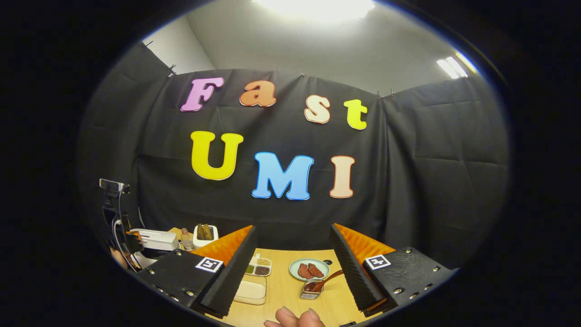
<question>Compared with the little round pale-green plate located at <295, 270>, is the surface at <325, 145> closer to the camera?
A. No B. Yes</question>
<answer>A. No</answer>
<question>For the surface at <294, 274> and the surface at <399, 161>, which is farther from the camera?
A. the surface at <399, 161> B. the surface at <294, 274></question>
<answer>A. the surface at <399, 161></answer>
<question>In this photo, does the surface at <379, 86> lie less than 80 cm from the point the shot was taken from?
A. No B. Yes</question>
<answer>A. No</answer>
<question>camera to the surface at <290, 76> distance pls
A. 41.8 cm B. 85.5 cm</question>
<answer>B. 85.5 cm</answer>
<question>how far away is the surface at <384, 240> from the camera in this shot
A. 250.6 cm B. 469.8 cm C. 133.7 cm D. 71.3 cm</question>
<answer>D. 71.3 cm</answer>
